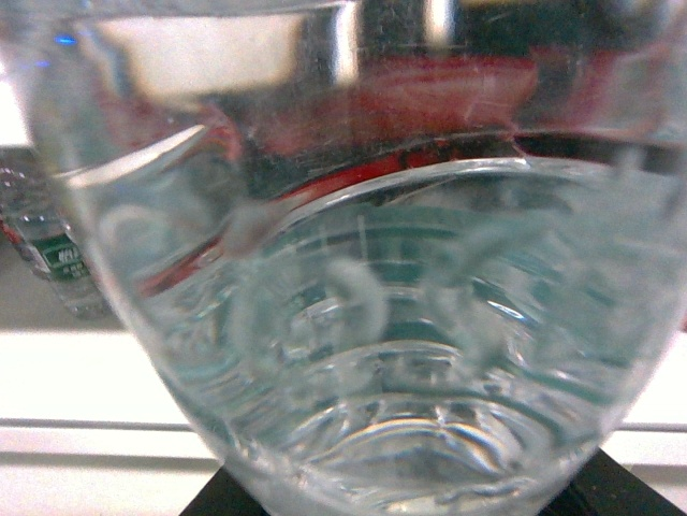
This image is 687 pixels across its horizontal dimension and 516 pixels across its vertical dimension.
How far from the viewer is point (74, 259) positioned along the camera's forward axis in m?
0.425

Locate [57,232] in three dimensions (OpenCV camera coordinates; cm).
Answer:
(-28.5, -3.5, 40.6)

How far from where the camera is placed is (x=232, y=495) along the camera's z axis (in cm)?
6.2

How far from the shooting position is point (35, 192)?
382mm

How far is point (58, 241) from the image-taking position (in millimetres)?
409

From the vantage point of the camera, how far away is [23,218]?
0.392 meters

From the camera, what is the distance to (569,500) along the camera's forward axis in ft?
0.200

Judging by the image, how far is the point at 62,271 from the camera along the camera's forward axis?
427 millimetres

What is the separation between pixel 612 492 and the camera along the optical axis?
6.1cm

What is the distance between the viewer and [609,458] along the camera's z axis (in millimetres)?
69
